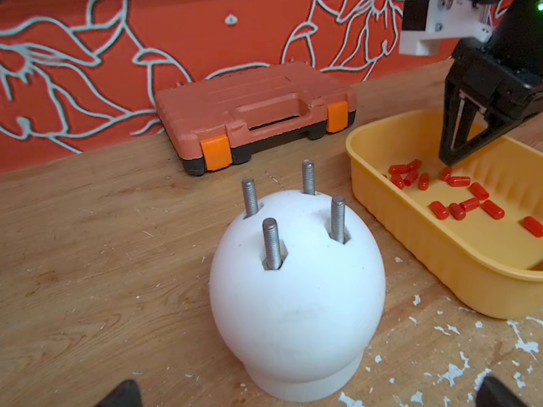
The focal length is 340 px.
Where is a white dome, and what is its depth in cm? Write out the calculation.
Position in the image: (294, 285)
Edge pixels: (221, 336), (368, 228)
Size in the image = sqrt((368 - 221)**2 + (336 - 228)**2) = 182 px
True size ~ 10.6 cm
Distance from the camera = focal length * true size / size in the image = 340 * 10.6 / 182 = 19.8 cm
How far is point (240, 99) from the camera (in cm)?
49.7
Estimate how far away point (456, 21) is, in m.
0.304
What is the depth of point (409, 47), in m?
0.345
